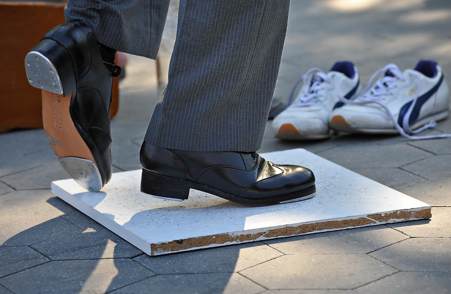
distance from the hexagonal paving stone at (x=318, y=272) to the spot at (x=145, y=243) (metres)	0.3
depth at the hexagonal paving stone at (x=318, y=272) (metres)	1.1
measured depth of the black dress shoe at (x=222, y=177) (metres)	1.3
